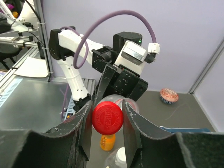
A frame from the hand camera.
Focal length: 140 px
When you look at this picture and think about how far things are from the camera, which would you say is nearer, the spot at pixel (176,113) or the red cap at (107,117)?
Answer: The red cap at (107,117).
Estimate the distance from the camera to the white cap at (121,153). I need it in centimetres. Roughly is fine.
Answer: Roughly 38 centimeters.
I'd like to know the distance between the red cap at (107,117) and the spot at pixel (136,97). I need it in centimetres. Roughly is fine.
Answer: Roughly 16 centimeters.
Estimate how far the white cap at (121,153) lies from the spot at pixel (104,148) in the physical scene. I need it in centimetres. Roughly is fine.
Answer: Roughly 23 centimeters.
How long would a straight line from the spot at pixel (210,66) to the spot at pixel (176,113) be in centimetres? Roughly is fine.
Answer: Roughly 38 centimeters.
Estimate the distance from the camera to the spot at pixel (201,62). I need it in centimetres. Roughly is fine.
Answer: Roughly 87 centimeters.
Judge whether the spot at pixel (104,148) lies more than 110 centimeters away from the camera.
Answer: No.
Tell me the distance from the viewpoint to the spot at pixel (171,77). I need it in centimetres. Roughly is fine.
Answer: Roughly 95 centimeters.
